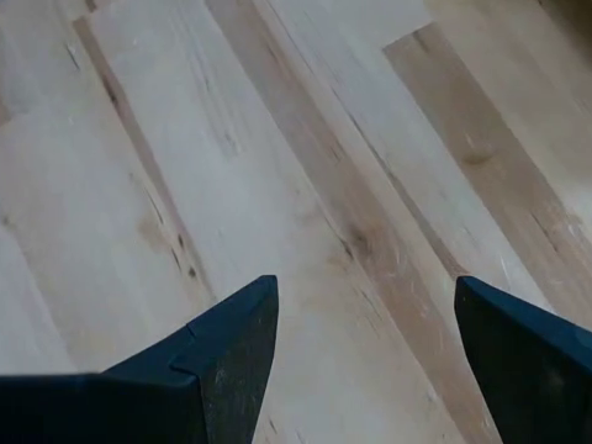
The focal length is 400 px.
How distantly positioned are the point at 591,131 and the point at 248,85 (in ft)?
0.750

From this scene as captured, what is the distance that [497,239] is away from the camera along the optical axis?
0.780 feet

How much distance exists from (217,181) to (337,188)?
3.00 inches

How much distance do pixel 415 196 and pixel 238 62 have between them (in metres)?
0.149

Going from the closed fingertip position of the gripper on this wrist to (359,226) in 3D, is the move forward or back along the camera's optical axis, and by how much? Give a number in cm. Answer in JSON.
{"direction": "forward", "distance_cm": 13.9}

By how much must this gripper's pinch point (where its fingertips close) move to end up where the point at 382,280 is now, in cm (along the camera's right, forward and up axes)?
(3.3, 13.2, -1.6)

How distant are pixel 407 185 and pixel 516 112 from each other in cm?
8.9

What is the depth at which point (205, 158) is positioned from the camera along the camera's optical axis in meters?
0.263

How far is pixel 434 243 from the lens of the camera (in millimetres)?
241

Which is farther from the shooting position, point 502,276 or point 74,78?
point 74,78

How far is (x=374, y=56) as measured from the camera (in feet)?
0.875

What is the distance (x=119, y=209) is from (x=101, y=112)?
0.221 ft

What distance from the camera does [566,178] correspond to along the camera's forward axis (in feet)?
0.789

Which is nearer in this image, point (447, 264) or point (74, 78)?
point (447, 264)

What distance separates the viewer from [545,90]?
0.252m

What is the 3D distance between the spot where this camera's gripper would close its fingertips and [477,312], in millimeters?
29

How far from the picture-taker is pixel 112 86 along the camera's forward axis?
0.912 feet

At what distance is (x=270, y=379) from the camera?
0.235m

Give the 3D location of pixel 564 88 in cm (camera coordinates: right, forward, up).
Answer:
(18.0, 25.1, 9.0)

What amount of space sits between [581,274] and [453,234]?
3.23 inches

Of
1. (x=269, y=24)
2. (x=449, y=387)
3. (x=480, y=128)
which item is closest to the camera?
(x=449, y=387)

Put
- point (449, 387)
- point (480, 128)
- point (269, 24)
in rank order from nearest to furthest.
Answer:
point (449, 387)
point (480, 128)
point (269, 24)

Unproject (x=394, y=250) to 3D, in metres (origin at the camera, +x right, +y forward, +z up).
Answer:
(0.061, 0.242, -0.018)

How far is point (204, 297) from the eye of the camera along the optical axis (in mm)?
247

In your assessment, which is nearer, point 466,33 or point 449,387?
point 449,387

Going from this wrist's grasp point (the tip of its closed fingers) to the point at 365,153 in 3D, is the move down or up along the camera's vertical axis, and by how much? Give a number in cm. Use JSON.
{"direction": "up", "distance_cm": 6.3}

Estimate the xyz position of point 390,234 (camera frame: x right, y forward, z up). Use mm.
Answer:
(59, 244, -8)
